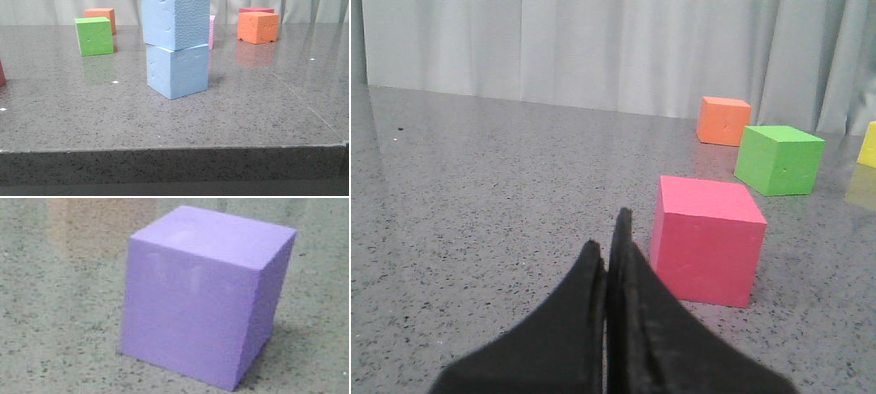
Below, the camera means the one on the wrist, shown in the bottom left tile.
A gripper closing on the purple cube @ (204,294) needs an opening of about 7.5cm.
